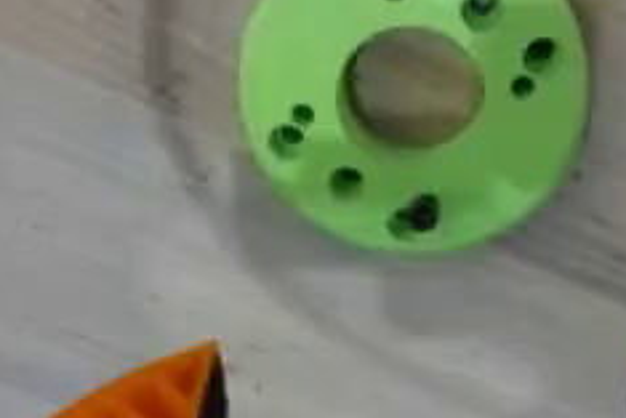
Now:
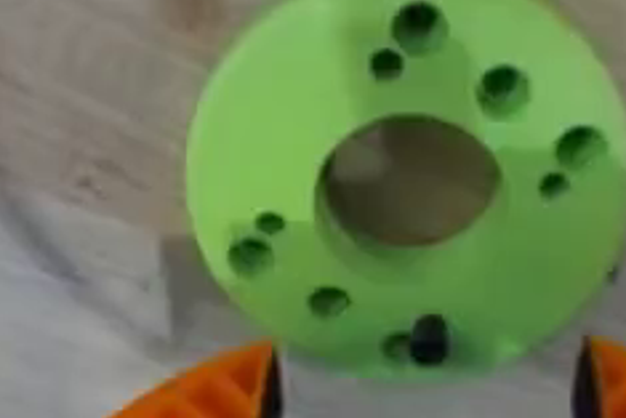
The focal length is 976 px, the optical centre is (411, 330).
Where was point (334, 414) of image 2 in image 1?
[351, 295]
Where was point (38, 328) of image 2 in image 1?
[117, 213]
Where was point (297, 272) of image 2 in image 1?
[321, 155]
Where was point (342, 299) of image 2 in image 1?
[358, 180]
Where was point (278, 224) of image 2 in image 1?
[308, 115]
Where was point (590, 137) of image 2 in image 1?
[552, 48]
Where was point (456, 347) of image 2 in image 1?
[446, 217]
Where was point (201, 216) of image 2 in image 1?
[249, 109]
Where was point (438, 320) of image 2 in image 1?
[431, 198]
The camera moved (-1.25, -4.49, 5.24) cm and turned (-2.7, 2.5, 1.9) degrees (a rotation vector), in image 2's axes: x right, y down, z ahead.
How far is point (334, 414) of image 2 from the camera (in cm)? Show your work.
Match in image 1: (351, 295)
Lens distortion: small
Without the rotation = (351, 295) rotated by (2.7, -2.5, -1.9) degrees = (306, 251)
Shift in y = 251 - 414 = -163 px
Pixels from centre = 251 - 330 = -79 px
Depth = (focal length × move down - pixels from centre × move ahead) / shift = (976 × (-4.49) - (-79) × 5.24) / (-163) = (-4382.24 - (-413.96)) / (-163) = -3968.28 / (-163) = 24.3 cm
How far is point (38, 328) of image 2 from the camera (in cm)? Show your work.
Match in image 1: (117, 213)
Lens distortion: small
Without the rotation = (117, 213) rotated by (2.7, -2.5, -1.9) degrees = (63, 175)
Shift in y = 175 - 328 = -153 px
Pixels from centre = 175 - 330 = -155 px
Depth = (focal length × move down - pixels from centre × move ahead) / shift = (976 × (-4.49) - (-155) × 5.24) / (-153) = (-4382.24 - (-812.2)) / (-153) = -3570.04 / (-153) = 23.3 cm
